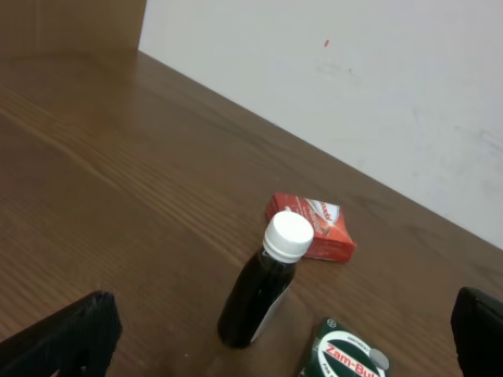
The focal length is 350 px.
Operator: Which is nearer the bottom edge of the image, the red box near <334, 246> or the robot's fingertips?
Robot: The robot's fingertips.
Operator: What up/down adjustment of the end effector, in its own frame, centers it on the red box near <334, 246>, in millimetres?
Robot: Down: 153 mm.
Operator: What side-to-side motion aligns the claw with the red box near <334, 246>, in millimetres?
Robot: Right: 60 mm.
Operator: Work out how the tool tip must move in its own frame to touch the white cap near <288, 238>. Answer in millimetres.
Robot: Right: 7 mm, down: 53 mm, forward: 109 mm.
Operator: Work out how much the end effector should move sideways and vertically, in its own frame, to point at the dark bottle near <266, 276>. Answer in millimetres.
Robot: Left: 6 mm, down: 83 mm.
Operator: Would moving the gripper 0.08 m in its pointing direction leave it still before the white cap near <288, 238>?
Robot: Yes.
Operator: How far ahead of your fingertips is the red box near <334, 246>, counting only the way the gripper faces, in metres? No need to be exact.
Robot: 0.24 m.
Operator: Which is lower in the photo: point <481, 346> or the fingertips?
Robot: Point <481, 346>.
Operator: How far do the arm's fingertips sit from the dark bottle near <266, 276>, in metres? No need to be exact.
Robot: 0.14 m.
